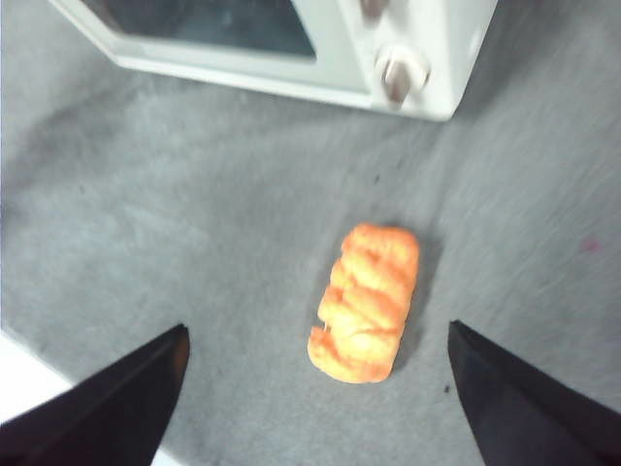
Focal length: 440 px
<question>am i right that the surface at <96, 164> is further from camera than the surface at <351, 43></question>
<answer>yep</answer>
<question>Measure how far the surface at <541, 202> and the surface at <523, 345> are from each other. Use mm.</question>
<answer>approx. 100 mm</answer>
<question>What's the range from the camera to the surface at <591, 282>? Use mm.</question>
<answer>approx. 281 mm</answer>
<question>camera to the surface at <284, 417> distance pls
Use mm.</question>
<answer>approx. 310 mm</answer>
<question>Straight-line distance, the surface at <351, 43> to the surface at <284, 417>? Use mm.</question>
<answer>approx. 261 mm</answer>
